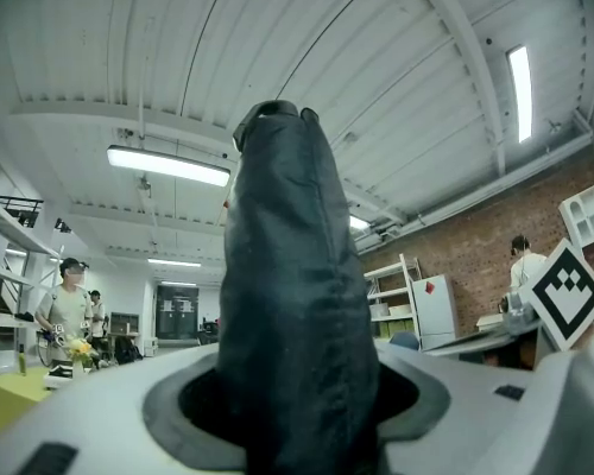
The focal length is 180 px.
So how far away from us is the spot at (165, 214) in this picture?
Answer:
246.1 cm.
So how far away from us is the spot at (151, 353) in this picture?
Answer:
343.9 cm.
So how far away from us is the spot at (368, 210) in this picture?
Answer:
297.4 cm.
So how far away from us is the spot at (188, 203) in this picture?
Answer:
236.8 cm.
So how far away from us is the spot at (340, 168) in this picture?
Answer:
210.8 cm.
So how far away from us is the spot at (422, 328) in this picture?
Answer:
216.5 cm.
